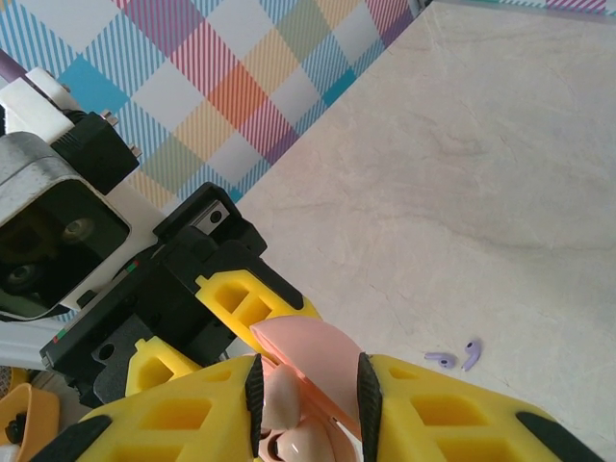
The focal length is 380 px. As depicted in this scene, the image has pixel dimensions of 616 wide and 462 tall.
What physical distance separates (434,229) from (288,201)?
0.874 ft

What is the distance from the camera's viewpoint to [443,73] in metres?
0.62

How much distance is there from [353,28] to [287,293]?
74.8cm

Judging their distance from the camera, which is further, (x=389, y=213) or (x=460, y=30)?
(x=460, y=30)

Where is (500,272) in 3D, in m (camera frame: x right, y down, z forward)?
(0.223, 0.046, 0.424)

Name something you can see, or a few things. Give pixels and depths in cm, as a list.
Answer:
- earbud [281,399]: 10.0 cm
- case lid [313,358]: 10.0 cm

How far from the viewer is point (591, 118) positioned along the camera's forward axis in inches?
17.85

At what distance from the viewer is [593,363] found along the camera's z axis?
344 mm

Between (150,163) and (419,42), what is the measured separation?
0.53m

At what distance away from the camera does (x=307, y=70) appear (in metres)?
0.74

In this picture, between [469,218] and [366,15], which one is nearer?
[469,218]

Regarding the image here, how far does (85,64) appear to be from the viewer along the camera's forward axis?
0.55 meters

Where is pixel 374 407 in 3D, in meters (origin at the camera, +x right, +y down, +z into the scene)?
(0.014, 0.034, 0.074)

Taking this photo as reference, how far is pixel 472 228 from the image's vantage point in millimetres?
467

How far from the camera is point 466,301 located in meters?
0.43

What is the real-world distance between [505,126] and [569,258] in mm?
206

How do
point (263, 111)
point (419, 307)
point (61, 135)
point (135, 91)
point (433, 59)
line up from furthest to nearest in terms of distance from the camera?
point (263, 111), point (433, 59), point (135, 91), point (419, 307), point (61, 135)

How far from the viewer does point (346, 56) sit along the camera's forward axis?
2.508ft
